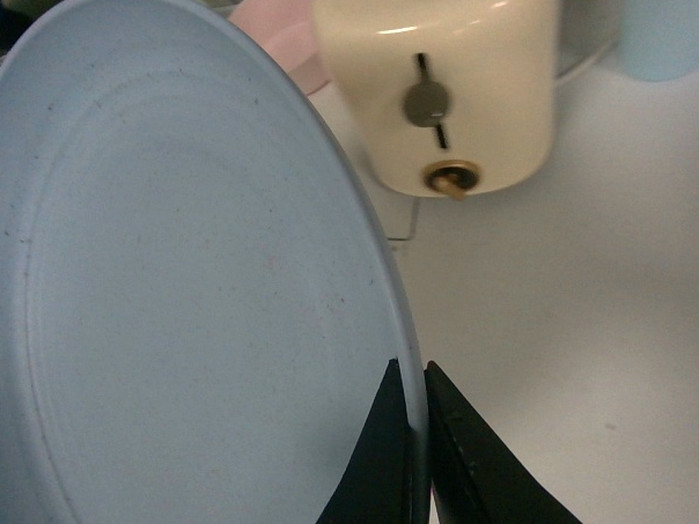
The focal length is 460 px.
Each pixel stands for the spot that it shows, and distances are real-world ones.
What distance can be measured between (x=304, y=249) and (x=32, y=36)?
0.114 m

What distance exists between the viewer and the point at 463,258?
12.68 inches

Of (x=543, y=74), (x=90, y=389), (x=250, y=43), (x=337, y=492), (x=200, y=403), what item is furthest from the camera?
(x=543, y=74)

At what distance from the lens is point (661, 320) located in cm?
27.2

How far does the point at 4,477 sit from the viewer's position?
190mm

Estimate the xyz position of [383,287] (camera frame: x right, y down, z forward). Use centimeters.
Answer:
(0.6, 0.4, 8.1)

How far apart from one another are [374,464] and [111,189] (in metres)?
0.138

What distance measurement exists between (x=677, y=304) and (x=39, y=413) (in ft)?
1.111

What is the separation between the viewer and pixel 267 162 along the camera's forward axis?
120 millimetres

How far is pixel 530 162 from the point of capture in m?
0.304

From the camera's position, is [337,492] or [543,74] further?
[543,74]

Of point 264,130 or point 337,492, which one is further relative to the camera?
point 264,130

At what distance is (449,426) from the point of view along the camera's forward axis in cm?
7.6

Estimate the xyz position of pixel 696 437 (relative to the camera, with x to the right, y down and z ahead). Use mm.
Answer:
(188, 96, 245)

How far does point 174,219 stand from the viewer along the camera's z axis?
14.4 cm

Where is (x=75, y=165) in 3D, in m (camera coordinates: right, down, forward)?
(-0.100, -0.035, 0.169)

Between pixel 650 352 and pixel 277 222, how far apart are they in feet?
0.831

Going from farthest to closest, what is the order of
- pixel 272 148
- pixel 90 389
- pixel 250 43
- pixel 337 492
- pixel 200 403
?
pixel 90 389 → pixel 200 403 → pixel 272 148 → pixel 250 43 → pixel 337 492

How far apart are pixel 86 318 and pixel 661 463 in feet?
0.957

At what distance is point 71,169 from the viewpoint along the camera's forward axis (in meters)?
0.171

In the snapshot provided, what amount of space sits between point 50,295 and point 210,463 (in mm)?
103

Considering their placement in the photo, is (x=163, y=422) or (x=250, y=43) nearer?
(x=250, y=43)

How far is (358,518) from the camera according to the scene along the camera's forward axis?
0.197 feet
